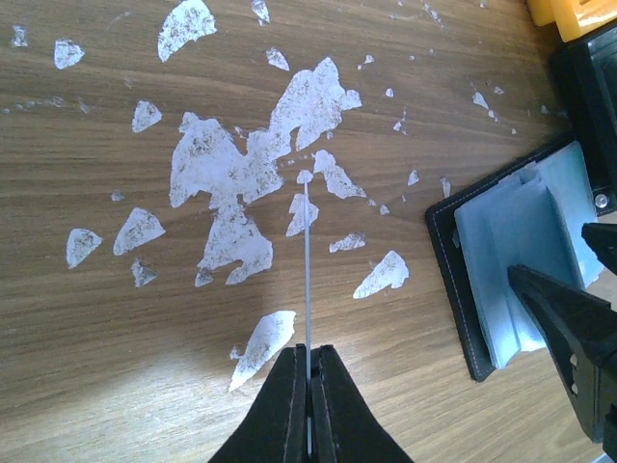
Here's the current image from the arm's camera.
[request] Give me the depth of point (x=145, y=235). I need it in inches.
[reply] about 5.0 in
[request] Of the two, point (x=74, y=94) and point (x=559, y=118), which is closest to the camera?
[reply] point (x=74, y=94)
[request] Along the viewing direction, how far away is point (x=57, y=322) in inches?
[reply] about 4.5 in
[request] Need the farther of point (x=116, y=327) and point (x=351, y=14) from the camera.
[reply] point (x=351, y=14)
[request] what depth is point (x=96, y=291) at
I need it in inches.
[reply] about 4.7 in
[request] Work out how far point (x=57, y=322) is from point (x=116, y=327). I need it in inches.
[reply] about 0.7 in
